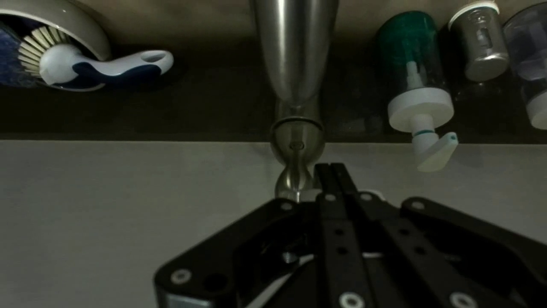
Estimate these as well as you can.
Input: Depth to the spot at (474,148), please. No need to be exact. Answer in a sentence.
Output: Measured from the camera, the spot at (474,148) is 38 cm away.
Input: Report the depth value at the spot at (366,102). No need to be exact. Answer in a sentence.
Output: In this image, the depth of the spot at (366,102) is roughly 40 cm.
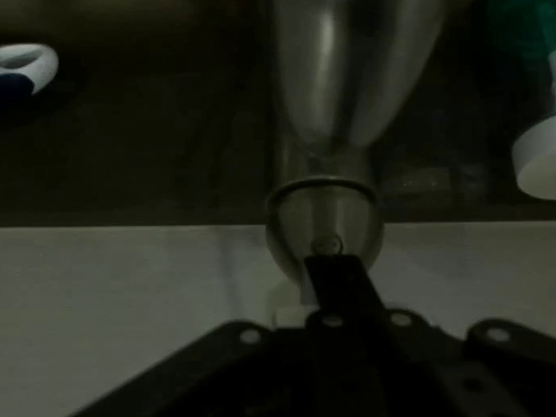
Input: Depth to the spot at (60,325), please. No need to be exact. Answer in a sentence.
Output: Measured from the camera, the spot at (60,325) is 35 cm away.
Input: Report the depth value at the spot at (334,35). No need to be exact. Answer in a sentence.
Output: In this image, the depth of the spot at (334,35) is roughly 10 cm.
